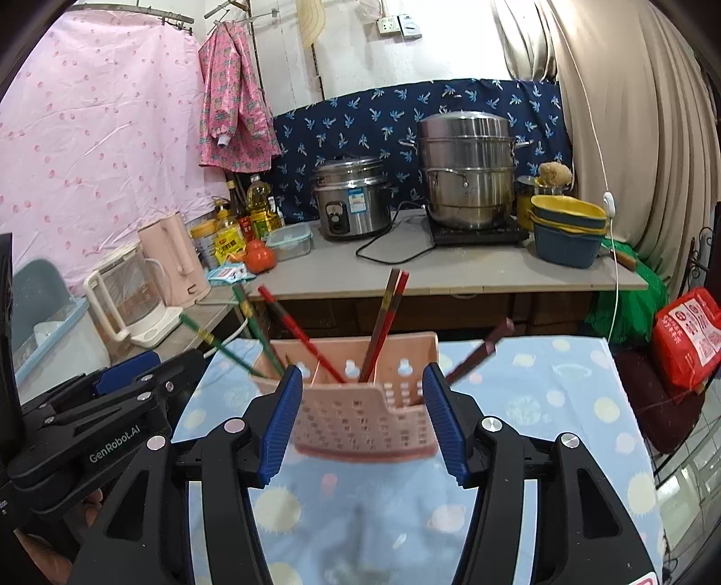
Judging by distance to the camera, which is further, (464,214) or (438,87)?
(438,87)

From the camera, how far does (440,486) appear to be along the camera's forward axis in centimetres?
25.5

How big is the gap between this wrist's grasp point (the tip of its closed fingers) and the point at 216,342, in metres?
0.169

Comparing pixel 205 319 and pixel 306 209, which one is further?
pixel 306 209

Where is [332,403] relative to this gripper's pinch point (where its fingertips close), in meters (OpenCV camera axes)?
(-0.029, 0.058, 0.118)

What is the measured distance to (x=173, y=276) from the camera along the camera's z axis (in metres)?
0.579

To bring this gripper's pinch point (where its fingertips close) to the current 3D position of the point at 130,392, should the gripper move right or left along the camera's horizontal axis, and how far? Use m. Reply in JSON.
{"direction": "left", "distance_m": 0.109}

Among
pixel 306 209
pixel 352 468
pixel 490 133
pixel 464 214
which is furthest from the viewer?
pixel 306 209

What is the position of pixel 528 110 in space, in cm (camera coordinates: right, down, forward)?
(61.0, -70.5, 70.7)

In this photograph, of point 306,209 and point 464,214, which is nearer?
point 464,214

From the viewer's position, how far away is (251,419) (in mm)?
81

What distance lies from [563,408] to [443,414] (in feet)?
1.114

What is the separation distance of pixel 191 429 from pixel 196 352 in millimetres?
343

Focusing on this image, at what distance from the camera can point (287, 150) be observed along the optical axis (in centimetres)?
103.1

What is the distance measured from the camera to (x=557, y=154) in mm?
713

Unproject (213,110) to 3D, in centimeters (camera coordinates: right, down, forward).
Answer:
(-55.4, -71.6, 74.7)

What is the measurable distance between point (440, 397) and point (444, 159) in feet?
2.280

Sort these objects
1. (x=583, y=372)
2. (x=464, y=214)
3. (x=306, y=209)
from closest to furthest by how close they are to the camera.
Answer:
(x=583, y=372) < (x=464, y=214) < (x=306, y=209)

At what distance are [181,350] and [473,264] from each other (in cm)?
67.8

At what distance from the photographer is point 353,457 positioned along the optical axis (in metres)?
0.305

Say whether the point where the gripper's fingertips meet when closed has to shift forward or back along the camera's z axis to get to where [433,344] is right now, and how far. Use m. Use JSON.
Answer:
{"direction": "forward", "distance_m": 0.136}

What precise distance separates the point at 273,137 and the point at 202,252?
0.546 meters

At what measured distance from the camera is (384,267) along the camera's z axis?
2.269 ft

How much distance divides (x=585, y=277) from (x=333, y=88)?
1154mm

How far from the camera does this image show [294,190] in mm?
1150

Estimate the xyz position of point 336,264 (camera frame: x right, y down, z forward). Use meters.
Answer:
(-0.071, -0.104, 0.758)

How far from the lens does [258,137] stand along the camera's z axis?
0.909m
